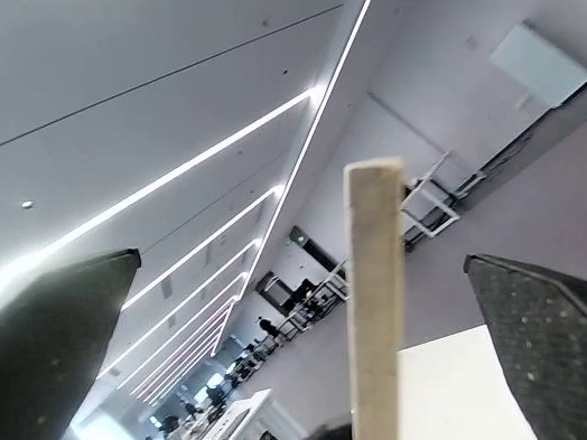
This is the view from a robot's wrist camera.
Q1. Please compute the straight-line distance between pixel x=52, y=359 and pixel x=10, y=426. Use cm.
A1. 1.3 cm.

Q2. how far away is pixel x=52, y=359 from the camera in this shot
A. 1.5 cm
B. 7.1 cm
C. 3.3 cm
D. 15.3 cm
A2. B

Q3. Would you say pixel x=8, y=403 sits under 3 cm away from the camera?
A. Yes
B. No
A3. B

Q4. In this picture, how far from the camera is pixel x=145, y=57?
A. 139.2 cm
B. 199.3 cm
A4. B

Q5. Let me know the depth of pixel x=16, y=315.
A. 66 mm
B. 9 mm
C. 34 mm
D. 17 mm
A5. A

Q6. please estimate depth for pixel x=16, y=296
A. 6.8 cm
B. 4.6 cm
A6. A

